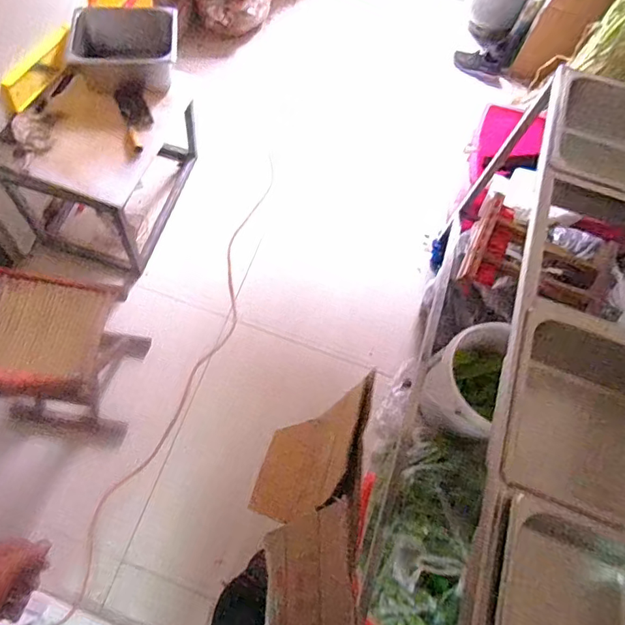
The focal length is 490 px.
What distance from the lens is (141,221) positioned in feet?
5.44

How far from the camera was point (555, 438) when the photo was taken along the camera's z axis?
38.52 inches

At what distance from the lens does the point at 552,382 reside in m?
1.01

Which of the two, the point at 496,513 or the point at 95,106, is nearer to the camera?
the point at 496,513

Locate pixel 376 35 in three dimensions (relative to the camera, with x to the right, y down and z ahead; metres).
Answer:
(0.312, -1.381, 2.425)

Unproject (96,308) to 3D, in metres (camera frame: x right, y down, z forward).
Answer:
(-0.546, -0.010, 1.172)

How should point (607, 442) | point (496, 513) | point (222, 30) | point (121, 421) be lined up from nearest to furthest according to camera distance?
point (496, 513), point (607, 442), point (121, 421), point (222, 30)

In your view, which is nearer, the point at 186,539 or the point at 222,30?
the point at 186,539

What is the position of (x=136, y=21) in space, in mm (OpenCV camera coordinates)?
(-546, -904, 1426)

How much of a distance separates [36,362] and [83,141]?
669 mm

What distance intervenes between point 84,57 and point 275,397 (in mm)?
1207

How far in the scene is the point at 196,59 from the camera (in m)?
2.13

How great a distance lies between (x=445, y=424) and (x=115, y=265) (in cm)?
115.8

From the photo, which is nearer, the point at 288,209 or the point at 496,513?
the point at 496,513

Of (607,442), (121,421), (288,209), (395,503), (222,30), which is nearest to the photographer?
(607,442)

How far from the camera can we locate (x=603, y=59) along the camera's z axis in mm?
1782

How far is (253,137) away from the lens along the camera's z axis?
200.9 cm

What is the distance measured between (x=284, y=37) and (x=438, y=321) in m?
1.67

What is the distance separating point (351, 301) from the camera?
170.8cm

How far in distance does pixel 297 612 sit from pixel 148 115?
4.322 ft

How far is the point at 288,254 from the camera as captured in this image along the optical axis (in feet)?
5.79

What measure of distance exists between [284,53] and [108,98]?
1.20m

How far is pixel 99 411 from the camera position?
1.41 m
